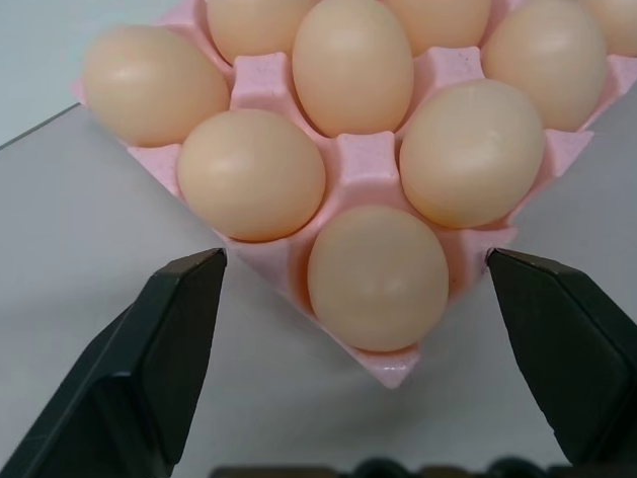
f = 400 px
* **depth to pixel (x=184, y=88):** 11.6 centimetres
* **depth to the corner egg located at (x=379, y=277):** 9.1 centimetres
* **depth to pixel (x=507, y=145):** 9.9 centimetres
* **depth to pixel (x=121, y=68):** 11.0 centimetres
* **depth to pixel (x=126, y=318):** 6.6 centimetres
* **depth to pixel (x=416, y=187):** 10.7 centimetres
